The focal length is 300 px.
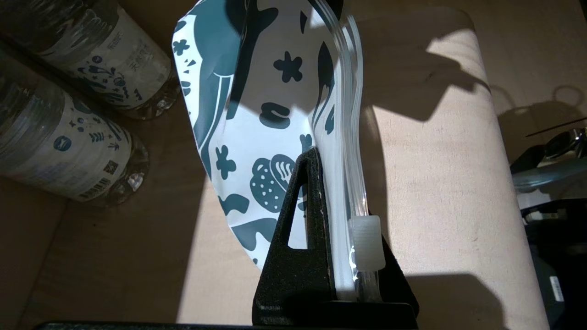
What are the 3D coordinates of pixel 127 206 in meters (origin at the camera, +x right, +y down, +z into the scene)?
(-0.142, 0.032, 0.252)

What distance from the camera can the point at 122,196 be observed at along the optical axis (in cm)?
24.9

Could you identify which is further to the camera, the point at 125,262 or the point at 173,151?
the point at 173,151

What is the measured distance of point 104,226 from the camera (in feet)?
0.823

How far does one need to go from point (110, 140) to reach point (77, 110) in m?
0.029

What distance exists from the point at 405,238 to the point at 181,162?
184 mm

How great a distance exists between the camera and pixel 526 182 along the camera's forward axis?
0.623 meters

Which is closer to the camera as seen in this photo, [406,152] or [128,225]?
[406,152]

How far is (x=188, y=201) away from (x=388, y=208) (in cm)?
14.9

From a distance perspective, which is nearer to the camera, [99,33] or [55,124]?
[55,124]

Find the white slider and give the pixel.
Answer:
(367, 241)

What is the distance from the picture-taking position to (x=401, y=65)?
0.221 m

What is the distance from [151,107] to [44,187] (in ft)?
0.345

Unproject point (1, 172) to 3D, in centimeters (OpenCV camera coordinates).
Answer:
(-18.2, 0.3, 18.4)

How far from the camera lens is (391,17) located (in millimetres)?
243

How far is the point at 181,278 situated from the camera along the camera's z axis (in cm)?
20.6

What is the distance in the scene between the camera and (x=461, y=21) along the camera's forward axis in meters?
0.227

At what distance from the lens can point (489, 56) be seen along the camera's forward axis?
1011 millimetres
